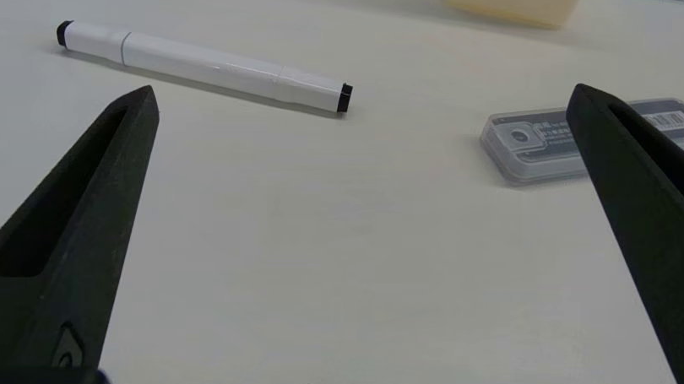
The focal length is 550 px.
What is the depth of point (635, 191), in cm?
9.6
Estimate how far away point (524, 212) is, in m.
0.241
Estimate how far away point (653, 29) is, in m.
0.400
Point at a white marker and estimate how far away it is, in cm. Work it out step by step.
Position in the image: (232, 72)
Edges: (56, 32), (349, 98)
Span in pixels = sqrt((349 - 56)^2 + (98 - 32)^2) = 300 px
Real span: about 15.3 cm
Distance = focal length * real span / span in pixels = 550 * 15.3 / 300 = 28.1 cm
